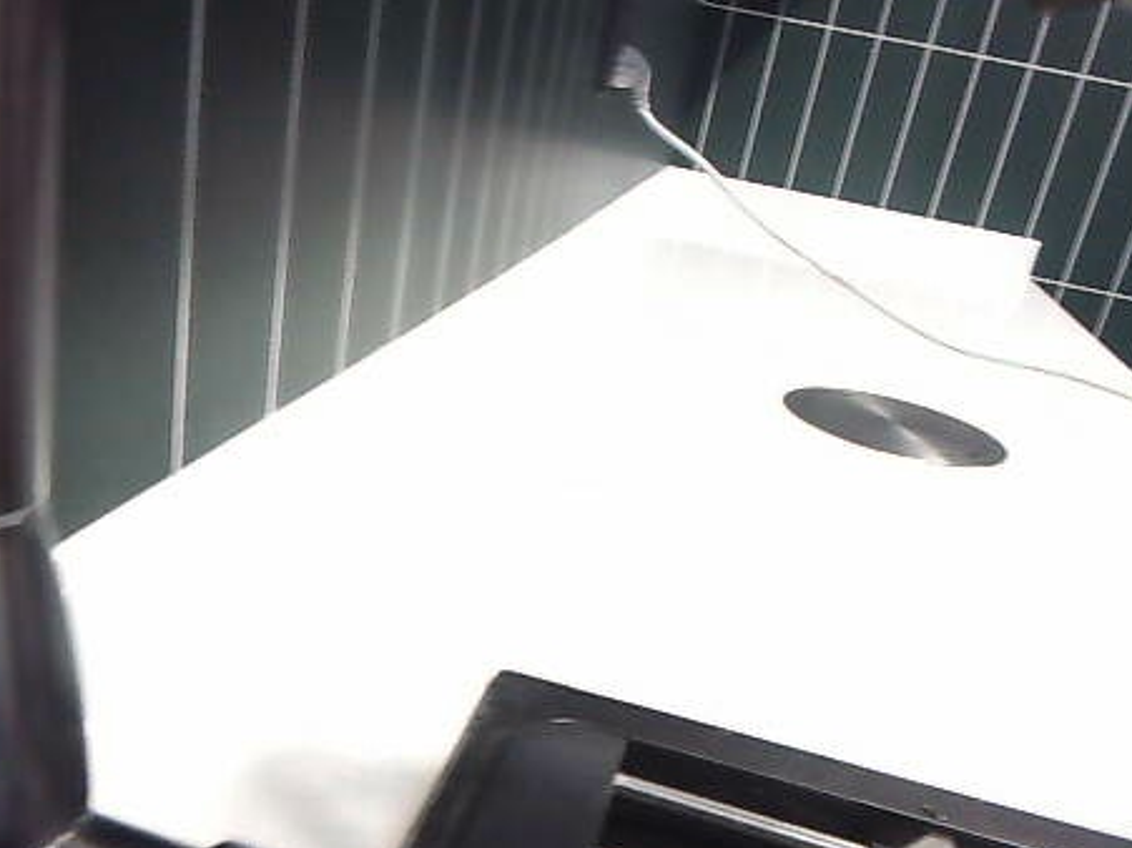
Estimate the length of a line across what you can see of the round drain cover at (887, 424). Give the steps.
Real size ≈ 16.4 cm
Opposite edges: (784, 398), (1006, 454)
Apparent size = √((1006 - 784)² + (454 - 398)²) = 229 px
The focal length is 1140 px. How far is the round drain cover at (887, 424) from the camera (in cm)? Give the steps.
Depth = focal length × real size / apparent size = 1140 × 16.4 / 229 = 81.6 cm
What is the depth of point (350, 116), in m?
0.471
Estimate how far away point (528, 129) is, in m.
0.785
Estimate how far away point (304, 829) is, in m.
0.327
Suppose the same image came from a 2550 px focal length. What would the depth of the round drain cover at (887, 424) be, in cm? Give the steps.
Depth = focal length × real size / apparent size = 2550 × 16.4 / 229 = 182.6 cm
